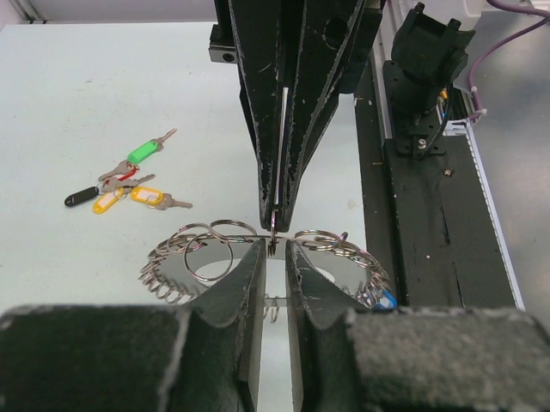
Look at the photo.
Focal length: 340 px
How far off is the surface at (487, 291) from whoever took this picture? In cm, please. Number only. 37.9
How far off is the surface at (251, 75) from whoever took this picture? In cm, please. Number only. 12.4
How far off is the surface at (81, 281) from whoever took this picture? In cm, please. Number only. 41.3
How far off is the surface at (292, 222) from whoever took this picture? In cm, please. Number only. 43.8
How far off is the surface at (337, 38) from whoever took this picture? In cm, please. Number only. 11.6
